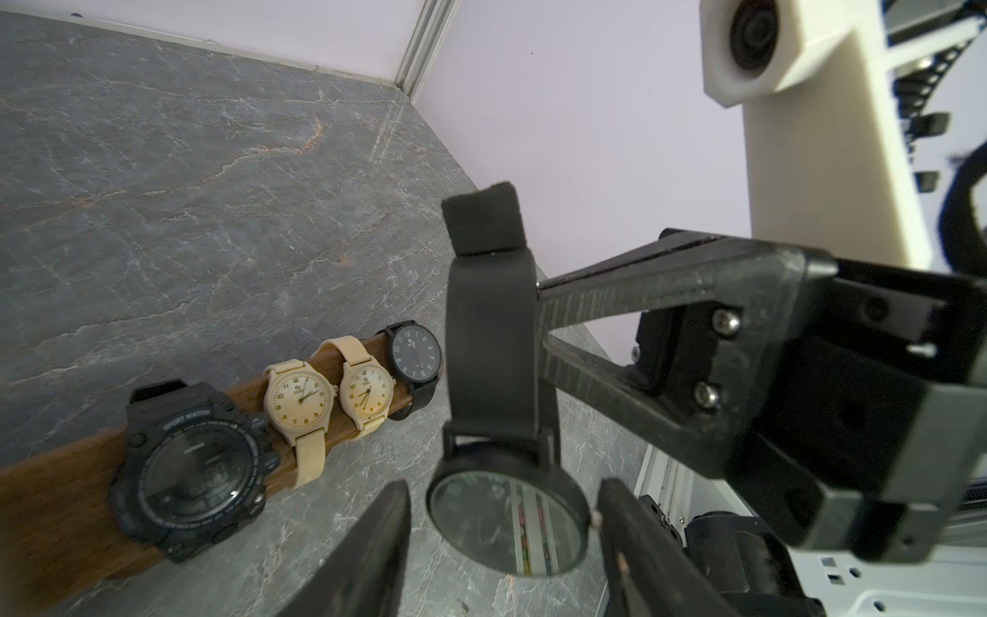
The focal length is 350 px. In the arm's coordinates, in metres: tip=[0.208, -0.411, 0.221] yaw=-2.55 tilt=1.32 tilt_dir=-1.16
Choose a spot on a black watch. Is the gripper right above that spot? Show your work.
Black watch: pixel (505, 520)
Where the gripper would land: (498, 500)
Gap right in the image: about -0.006 m, after correcting for the viewing angle (in raw pixels, the point is right of the landing spot)
Gap up in the image: about -0.008 m
Image right, in the arm's axes = (cos(yaw), sin(yaw)) = (cos(-2.55), sin(-2.55)) = (-0.830, -0.558)
Image up, in the arm's axes = (-sin(yaw), cos(yaw)) = (0.558, -0.830)
Move = gap right * image right + gap up * image up = -0.006 * (-0.830, -0.558) + (-0.008) * (0.558, -0.830) = (0.001, 0.010) m
Target = tip + move = (0.208, -0.411) + (0.001, 0.010) = (0.209, -0.401) m
Distance to move = sqrt(0.001^2 + 0.010^2) = 0.010 m
Lined up (within 0.02 m)? 0.010 < 0.02, so yes
